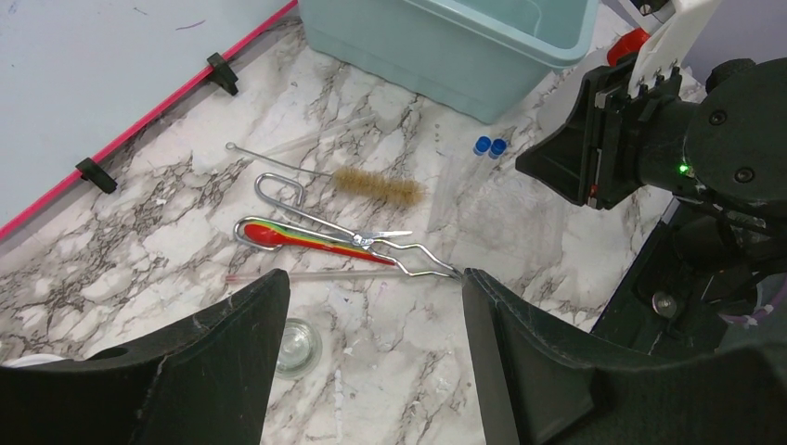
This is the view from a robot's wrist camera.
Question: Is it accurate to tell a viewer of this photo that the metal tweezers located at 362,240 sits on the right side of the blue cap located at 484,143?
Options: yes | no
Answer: no

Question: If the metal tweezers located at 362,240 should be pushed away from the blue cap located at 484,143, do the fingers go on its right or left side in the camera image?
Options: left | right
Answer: right

